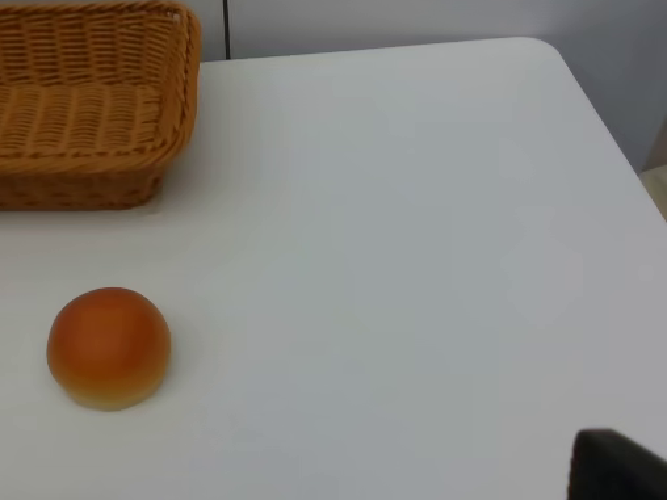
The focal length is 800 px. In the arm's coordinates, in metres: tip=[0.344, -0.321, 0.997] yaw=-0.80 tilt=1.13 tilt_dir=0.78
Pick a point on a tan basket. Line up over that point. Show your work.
Tan basket: pixel (11, 190)
Going straight down, the gripper lands: below the image
Error right in the image ≈ -0.149 m
Error up in the image ≈ 0.334 m
Image right, in the arm's axes = (cos(yaw), sin(yaw)) = (cos(-0.80), sin(-0.80)) = (0.697, -0.717)
Image up, in the arm's axes = (-sin(yaw), cos(yaw)) = (0.717, 0.697)
Move = error right × image right + error up × image up = -0.149 × (0.697, -0.717) + 0.334 × (0.717, 0.697) = (0.136, 0.340) m
Target = tip + move = (0.344, -0.321) + (0.136, 0.340) = (0.480, 0.019) m
Distance to move = √(0.136² + 0.340²) = 0.366 m
Already lined up (within 0.02 m)? 0.366 ≥ 0.02, so no
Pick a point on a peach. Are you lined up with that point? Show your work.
Peach: pixel (107, 347)
Going straight down, the gripper lands: below the image
Error right in the image ≈ -0.070 m
Error up in the image ≈ 0.189 m
Image right, in the arm's axes = (cos(yaw), sin(yaw)) = (cos(-0.80), sin(-0.80)) = (0.697, -0.717)
Image up, in the arm's axes = (-sin(yaw), cos(yaw)) = (0.717, 0.697)
Move = error right × image right + error up × image up = -0.070 × (0.697, -0.717) + 0.189 × (0.717, 0.697) = (0.087, 0.182) m
Target = tip + move = (0.344, -0.321) + (0.087, 0.182) = (0.431, -0.139) m
Distance to move = √(0.087² + 0.182²) = 0.202 m
Lined up (within 0.02 m)? 0.202 ≥ 0.02, so no
